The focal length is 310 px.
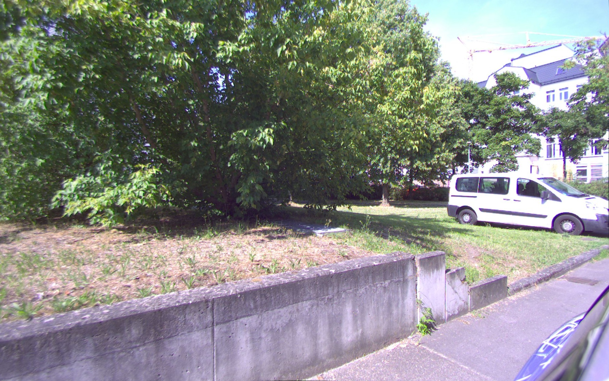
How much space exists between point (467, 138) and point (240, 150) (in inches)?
1005

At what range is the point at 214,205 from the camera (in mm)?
6132

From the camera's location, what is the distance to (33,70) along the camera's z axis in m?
3.45

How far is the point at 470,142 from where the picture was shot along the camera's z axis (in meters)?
23.7

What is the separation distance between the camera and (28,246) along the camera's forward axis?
144 inches

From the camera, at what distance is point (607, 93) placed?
85.8 ft

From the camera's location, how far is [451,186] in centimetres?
1218

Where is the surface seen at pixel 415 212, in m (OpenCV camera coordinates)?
(5.88, 1.25, 16.11)

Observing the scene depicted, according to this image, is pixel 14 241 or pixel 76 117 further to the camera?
pixel 76 117

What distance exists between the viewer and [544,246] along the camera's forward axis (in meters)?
6.81

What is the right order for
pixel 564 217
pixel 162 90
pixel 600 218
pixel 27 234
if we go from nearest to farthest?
1. pixel 162 90
2. pixel 27 234
3. pixel 600 218
4. pixel 564 217

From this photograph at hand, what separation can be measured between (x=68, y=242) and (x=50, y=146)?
2096 millimetres

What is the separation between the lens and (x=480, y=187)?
11295 mm

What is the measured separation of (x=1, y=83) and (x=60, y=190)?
2.17 m

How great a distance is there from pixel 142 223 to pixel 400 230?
198 inches

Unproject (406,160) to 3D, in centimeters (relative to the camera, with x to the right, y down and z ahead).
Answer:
(607, -143, 1807)

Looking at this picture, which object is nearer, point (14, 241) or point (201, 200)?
point (14, 241)

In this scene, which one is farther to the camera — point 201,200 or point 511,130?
point 511,130

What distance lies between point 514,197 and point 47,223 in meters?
12.5

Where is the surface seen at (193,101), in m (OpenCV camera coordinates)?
(-1.57, -1.20, 4.63)

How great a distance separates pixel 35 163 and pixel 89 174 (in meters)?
1.37

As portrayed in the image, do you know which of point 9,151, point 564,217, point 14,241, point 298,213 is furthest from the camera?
point 564,217

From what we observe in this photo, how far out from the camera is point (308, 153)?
5483 mm
